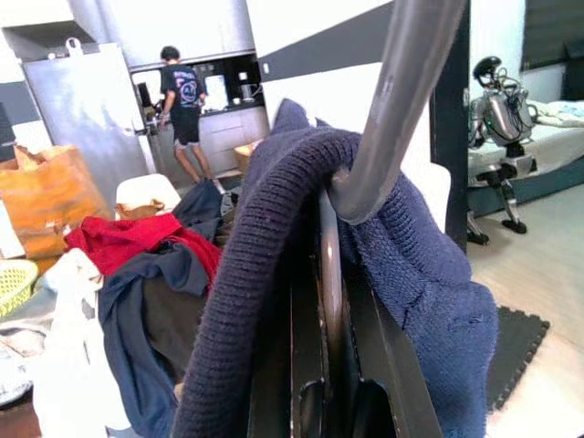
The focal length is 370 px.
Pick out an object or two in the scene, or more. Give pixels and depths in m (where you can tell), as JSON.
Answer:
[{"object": "person", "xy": [183, 101]}, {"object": "knit collar", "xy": [265, 237], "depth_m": 0.071}]

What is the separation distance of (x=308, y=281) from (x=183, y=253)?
0.500 m

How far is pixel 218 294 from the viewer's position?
70mm

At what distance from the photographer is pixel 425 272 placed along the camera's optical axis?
9.3cm

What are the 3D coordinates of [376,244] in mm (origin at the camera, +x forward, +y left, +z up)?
(88, -20, -7)

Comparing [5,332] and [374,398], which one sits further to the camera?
[5,332]

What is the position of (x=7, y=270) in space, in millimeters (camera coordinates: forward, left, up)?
(896, 699, -141)

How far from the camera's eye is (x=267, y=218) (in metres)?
0.072

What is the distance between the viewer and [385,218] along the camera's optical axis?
0.088 meters

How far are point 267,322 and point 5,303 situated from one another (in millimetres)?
934

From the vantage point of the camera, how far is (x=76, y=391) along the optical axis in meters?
0.489

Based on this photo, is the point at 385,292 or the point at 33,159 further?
the point at 33,159

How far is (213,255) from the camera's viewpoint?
57.4cm

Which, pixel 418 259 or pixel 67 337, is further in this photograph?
pixel 67 337

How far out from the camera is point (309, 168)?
0.245ft

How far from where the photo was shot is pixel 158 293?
52.3 centimetres

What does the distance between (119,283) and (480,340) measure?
55.2cm

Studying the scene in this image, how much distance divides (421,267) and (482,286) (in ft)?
0.078
